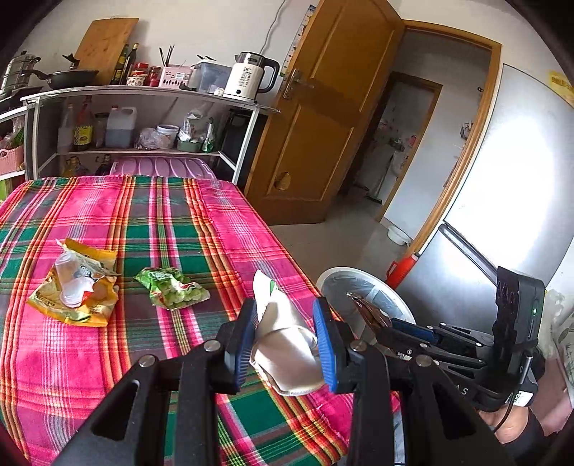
- Please give distance of the spot at pixel (469, 271) from the spot at pixel (425, 142). Report lengths in metres. Digits only.
= 2.09
- Distance of the spot at pixel (395, 180) from camera < 7 m? Yes or no?
= Yes
- Can you see whether the spot at pixel (469, 271) or the spot at pixel (306, 68) is farther from the camera?
= spot at pixel (306, 68)
